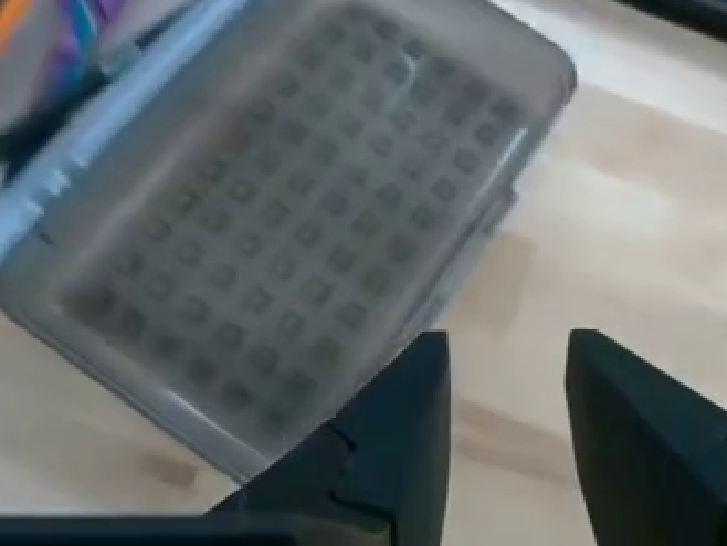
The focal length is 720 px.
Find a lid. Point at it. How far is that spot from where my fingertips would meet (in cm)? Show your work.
Where the fingertips would meet: pixel (526, 374), depth: about 10.9 cm
Lid: pixel (241, 253), depth: about 29.4 cm
Ahead = object depth - fingertip depth = 29.4 - 10.9 = 18.5 cm
Right of the fingertips: about -9.9 cm
Down from the fingertips: about -1.8 cm
Distance = sqrt(ahead^2 + right^2 + down^2) = sqrt(18.5^2 + (-9.9)^2 + (-1.8)^2) = 21.1 cm
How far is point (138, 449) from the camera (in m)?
0.274
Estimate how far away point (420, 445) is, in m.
0.070
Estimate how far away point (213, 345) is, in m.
0.281
